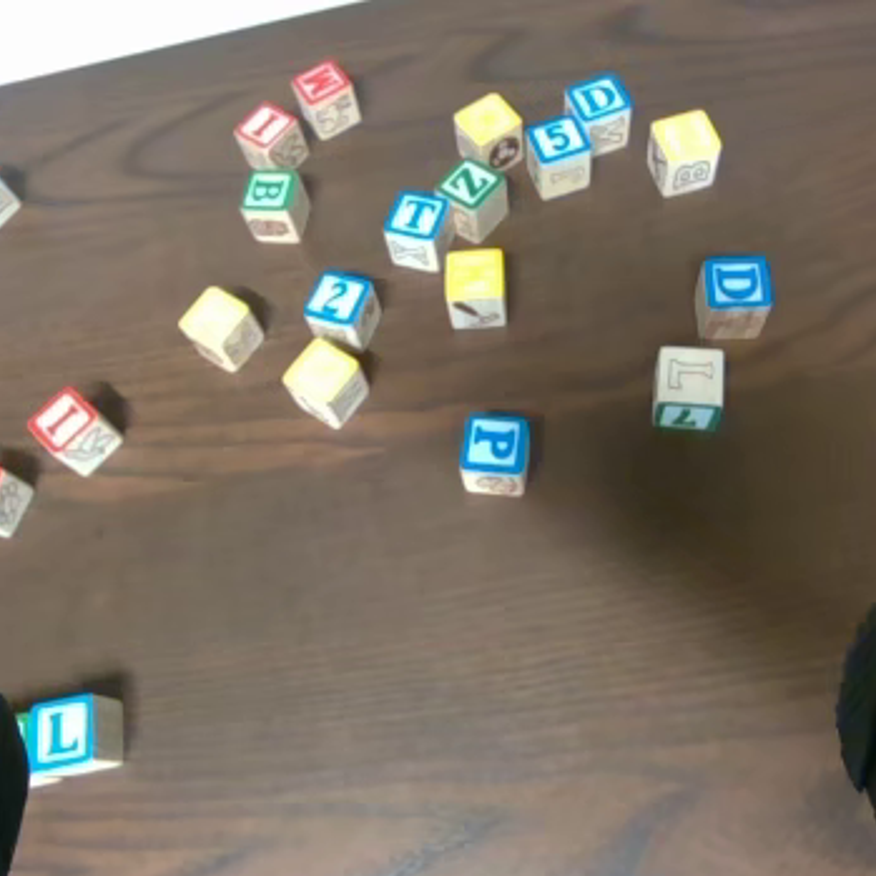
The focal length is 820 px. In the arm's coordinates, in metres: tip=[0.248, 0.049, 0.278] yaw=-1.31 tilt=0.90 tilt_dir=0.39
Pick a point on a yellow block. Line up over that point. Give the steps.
Yellow block: at (683, 134)
Where the gripper would land: (523, 823)
Offset right in the picture ≈ 0.106 m
Offset up in the picture ≈ 0.342 m
Picture right, in the arm's axes = (cos(yaw), sin(yaw)) = (cos(-1.31), sin(-1.31)) = (0.258, -0.966)
Picture up, in the arm's axes = (-sin(yaw), cos(yaw)) = (0.966, 0.258)
Move = offset right × picture right + offset up × picture up = 0.106 × (0.258, -0.966) + 0.342 × (0.966, 0.258) = (0.358, -0.014) m
Goal = tip + move = (0.248, 0.049) + (0.358, -0.014) = (0.606, 0.035) m
Distance to move = √(0.358² + (-0.014)²) = 0.358 m
Already lined up (within 0.02 m)? 0.358 ≥ 0.02, so no
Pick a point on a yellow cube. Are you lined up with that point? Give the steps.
Yellow cube: at (327, 385)
Where the gripper would land: (523, 823)
Offset right in the picture ≈ -0.088 m
Offset up in the picture ≈ 0.202 m
Picture right, in the arm's axes = (cos(yaw), sin(yaw)) = (cos(-1.31), sin(-1.31)) = (0.258, -0.966)
Picture up, in the arm's axes = (-sin(yaw), cos(yaw)) = (0.966, 0.258)
Move = offset right × picture right + offset up × picture up = -0.088 × (0.258, -0.966) + 0.202 × (0.966, 0.258) = (0.172, 0.137) m
Goal = tip + move = (0.248, 0.049) + (0.172, 0.137) = (0.420, 0.186) m
Distance to move = √(0.172² + 0.137²) = 0.220 m
Lined up (within 0.02 m)? 0.220 ≥ 0.02, so no
